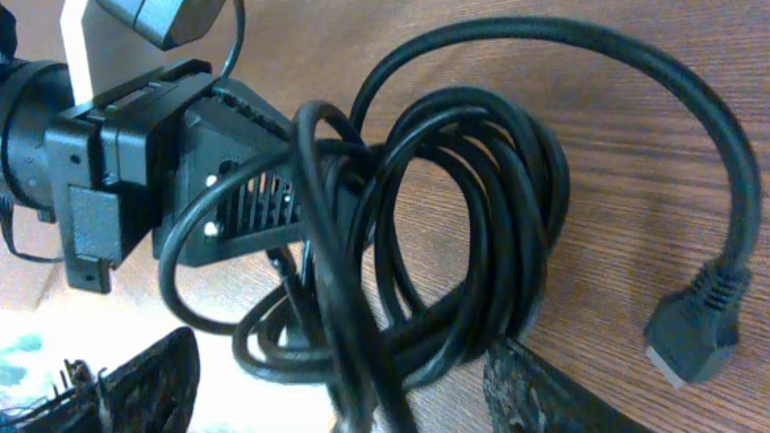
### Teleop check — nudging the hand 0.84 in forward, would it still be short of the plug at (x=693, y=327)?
Yep.

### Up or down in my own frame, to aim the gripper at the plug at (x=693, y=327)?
Move down.

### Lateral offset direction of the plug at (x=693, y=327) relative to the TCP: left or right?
Right, as far as I can tell.

